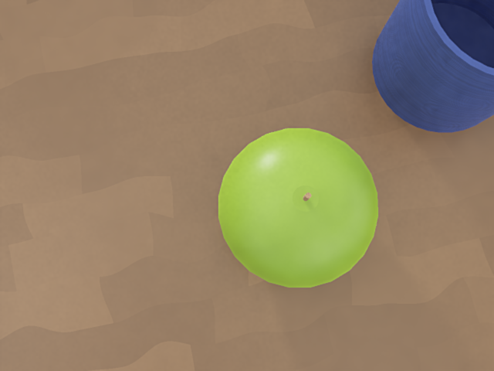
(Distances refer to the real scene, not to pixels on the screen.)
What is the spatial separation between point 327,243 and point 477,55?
0.560ft

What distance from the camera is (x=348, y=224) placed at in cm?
22.7

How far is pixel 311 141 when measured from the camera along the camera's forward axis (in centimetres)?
23.6

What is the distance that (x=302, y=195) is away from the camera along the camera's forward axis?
0.223 metres

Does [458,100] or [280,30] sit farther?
[280,30]

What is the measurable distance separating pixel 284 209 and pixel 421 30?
4.09 inches

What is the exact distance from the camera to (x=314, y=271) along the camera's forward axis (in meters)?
0.232

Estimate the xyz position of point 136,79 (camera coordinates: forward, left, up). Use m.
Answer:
(0.310, 0.068, 0.066)

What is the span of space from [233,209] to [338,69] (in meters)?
0.129

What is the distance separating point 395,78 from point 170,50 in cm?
13.7

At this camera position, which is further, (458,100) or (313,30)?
(313,30)

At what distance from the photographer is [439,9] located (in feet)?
1.025

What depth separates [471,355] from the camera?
0.286 metres

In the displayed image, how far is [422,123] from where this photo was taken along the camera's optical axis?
296 mm

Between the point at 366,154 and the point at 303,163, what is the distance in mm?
89

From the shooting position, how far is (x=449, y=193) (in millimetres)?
299

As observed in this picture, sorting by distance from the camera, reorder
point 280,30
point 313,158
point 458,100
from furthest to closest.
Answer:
point 280,30 → point 458,100 → point 313,158

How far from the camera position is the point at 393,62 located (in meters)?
0.273

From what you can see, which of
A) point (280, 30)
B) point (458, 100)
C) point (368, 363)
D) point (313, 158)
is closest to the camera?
point (313, 158)

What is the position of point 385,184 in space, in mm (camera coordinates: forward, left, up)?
(300, -83, 1)

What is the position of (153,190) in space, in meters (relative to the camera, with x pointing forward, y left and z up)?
(0.300, 0.056, -0.003)

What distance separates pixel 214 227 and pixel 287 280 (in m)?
0.072
